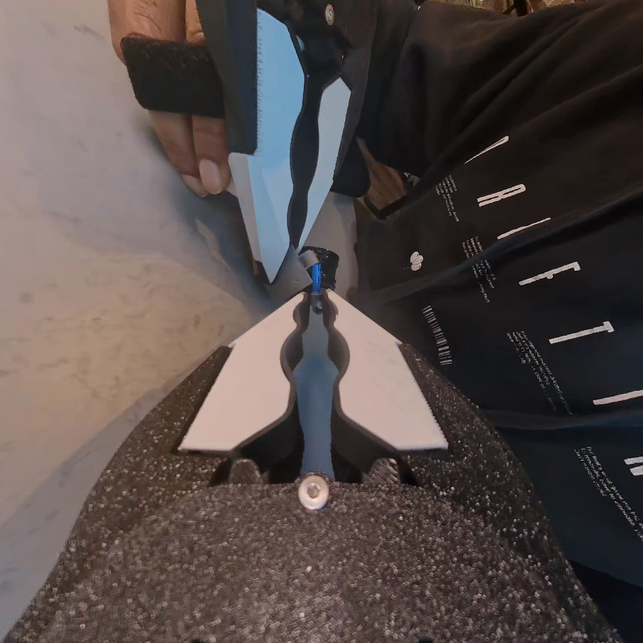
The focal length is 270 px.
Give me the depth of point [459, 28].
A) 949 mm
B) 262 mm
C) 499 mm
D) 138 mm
B) 262 mm
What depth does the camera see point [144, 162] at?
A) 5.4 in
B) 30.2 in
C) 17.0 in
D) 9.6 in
A) 5.4 in
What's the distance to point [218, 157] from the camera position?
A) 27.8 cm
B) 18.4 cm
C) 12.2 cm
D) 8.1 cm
C) 12.2 cm
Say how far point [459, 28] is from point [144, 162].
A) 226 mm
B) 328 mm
B) 328 mm
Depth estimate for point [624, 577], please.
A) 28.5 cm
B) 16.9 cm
B) 16.9 cm
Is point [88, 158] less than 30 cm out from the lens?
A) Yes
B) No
A) Yes
